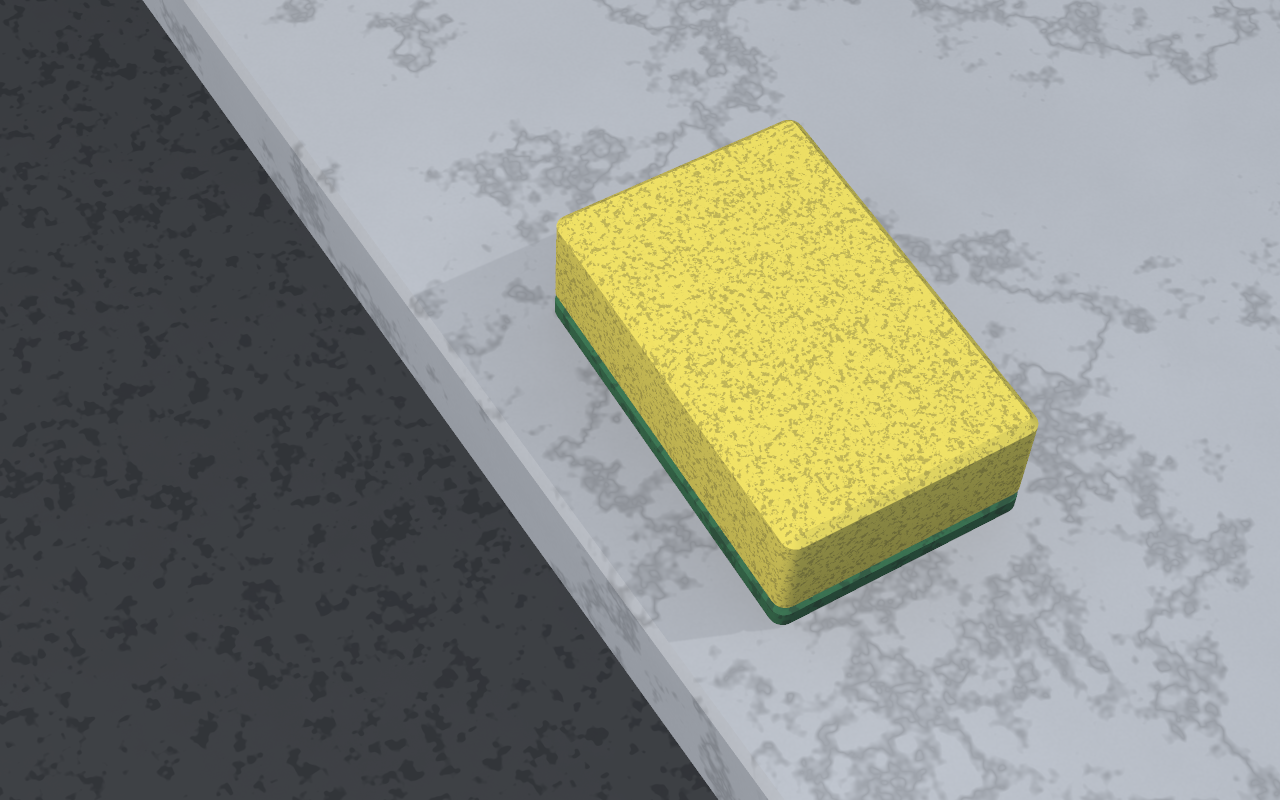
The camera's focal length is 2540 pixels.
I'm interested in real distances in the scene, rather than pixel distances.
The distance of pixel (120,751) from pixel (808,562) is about 95 centimeters.
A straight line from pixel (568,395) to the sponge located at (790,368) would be 6 centimeters long.
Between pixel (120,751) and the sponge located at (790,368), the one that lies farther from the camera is pixel (120,751).
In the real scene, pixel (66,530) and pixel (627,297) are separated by 99 centimeters, point to point.
